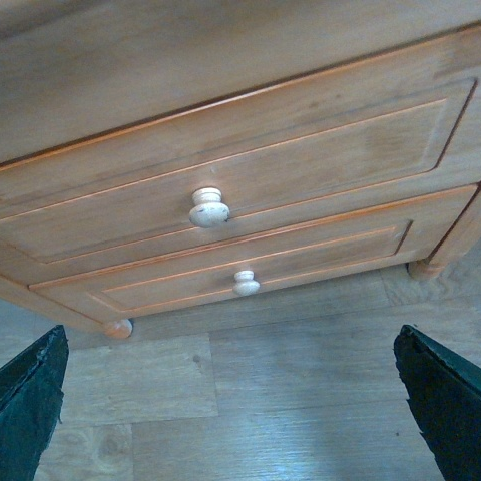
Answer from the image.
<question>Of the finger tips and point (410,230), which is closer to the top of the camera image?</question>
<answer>point (410,230)</answer>
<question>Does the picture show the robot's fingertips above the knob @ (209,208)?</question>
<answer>no</answer>
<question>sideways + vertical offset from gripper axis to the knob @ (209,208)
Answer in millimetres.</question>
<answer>3 right, then 29 down</answer>
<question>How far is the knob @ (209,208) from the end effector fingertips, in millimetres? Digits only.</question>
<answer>141</answer>
